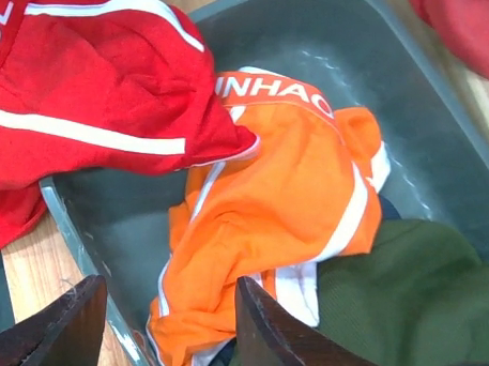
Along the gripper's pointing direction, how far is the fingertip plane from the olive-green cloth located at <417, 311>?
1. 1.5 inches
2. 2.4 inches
2.
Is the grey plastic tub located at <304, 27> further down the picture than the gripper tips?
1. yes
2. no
2.
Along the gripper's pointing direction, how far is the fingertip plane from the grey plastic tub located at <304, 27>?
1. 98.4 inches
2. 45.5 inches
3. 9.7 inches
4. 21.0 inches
3.
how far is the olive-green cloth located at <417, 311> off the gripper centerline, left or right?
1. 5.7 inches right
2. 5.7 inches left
1.
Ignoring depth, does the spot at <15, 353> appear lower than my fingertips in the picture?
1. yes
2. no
1.
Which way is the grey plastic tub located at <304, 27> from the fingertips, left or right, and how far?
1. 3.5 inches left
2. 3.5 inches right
2.
